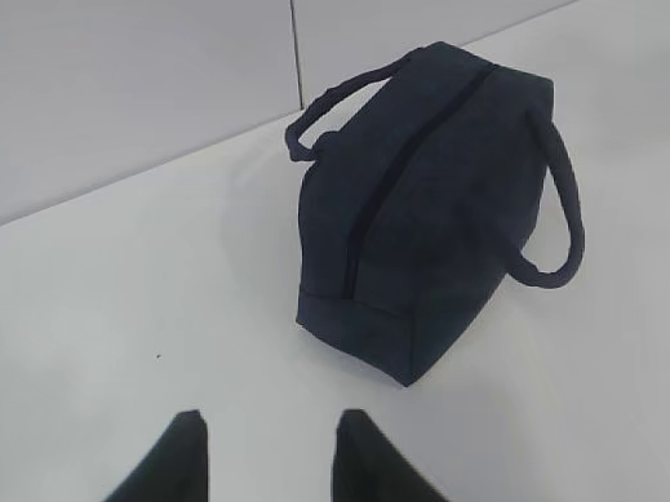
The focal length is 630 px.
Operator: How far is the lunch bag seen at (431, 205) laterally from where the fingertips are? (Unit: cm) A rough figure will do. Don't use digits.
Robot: twelve centimetres to the right
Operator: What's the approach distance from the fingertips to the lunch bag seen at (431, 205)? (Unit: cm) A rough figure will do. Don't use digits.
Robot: thirty-three centimetres
